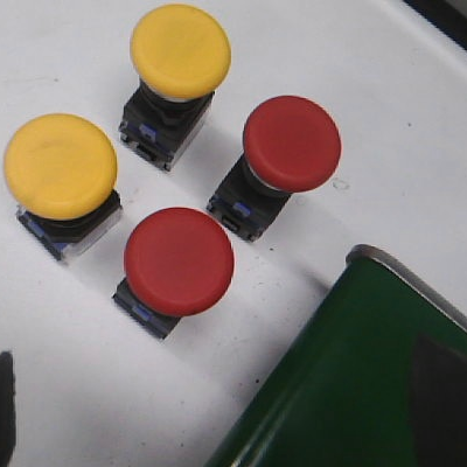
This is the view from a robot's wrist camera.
If someone looked at this image through the back of the sheet, on which side of the red button near (178, 251) would they see the yellow button near (61, 158), left or right?
Answer: right
If the arm is centered on the yellow button near (61, 158) and needs to be centered on the red button near (178, 251), does it move left or right in the camera view?
Answer: right
